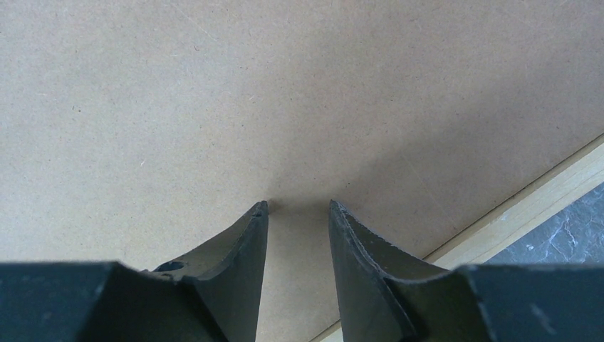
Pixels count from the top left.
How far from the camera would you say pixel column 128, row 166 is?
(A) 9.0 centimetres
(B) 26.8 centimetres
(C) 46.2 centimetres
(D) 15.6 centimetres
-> (D)
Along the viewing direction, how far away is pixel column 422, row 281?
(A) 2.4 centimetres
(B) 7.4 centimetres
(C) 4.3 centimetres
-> (C)
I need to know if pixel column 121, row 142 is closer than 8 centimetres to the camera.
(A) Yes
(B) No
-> (B)
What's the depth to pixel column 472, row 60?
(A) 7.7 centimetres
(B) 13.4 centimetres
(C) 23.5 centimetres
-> (B)
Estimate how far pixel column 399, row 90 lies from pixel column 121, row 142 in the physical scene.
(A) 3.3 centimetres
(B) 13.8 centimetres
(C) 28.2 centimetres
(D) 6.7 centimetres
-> (B)
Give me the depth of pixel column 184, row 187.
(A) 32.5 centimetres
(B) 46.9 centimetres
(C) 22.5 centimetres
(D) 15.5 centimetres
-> (D)
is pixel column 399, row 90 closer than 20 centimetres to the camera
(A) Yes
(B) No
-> (A)
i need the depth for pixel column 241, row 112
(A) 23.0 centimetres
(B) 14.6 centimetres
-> (B)
